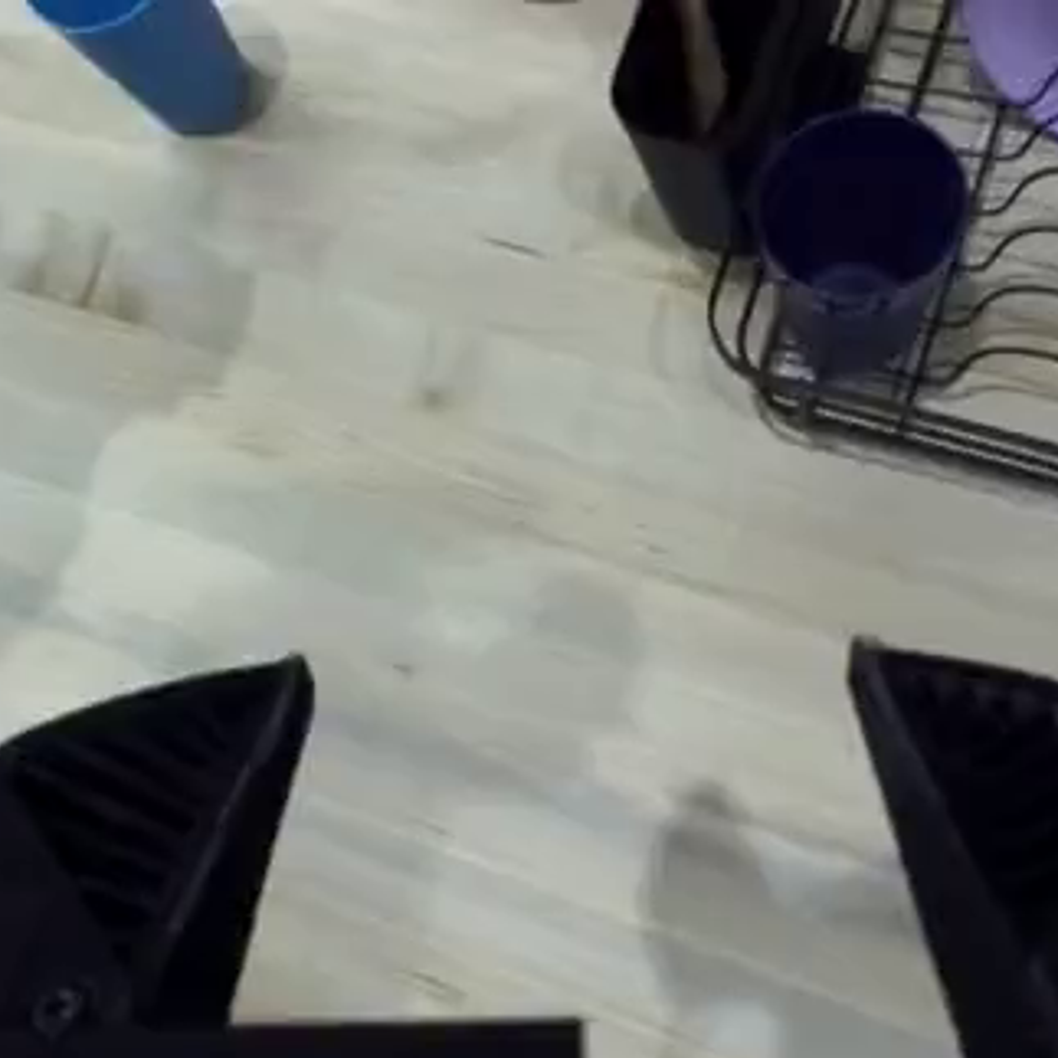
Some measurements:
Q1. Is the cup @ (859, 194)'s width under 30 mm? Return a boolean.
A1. false

